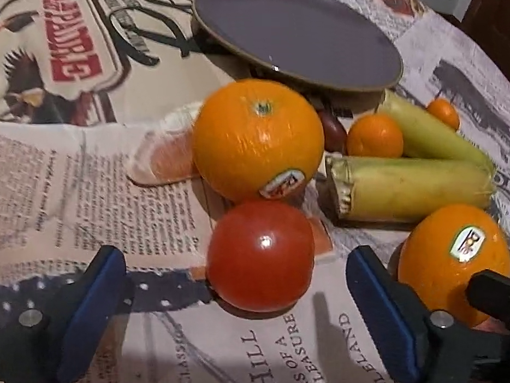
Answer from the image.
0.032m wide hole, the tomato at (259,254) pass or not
No
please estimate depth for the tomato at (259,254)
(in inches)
4.8
